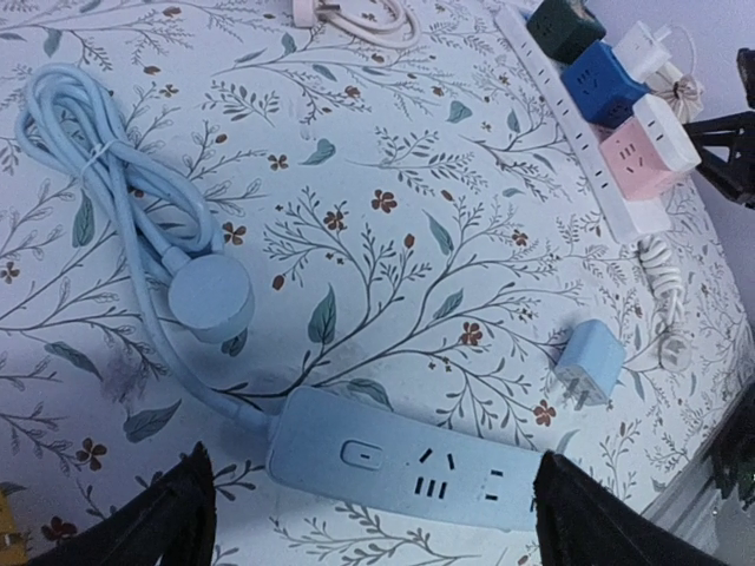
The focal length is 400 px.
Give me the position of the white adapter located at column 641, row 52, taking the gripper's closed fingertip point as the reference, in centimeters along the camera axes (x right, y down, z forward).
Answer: (23.4, -25.0, 16.8)
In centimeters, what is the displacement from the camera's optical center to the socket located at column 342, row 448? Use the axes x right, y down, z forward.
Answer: (-1.3, 7.1, 15.7)
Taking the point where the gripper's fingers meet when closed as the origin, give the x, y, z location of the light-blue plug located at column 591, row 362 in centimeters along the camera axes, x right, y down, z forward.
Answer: (13.6, 0.2, 13.1)
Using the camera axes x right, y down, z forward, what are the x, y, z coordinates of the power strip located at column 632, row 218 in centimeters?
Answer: (22.3, -5.1, 29.7)
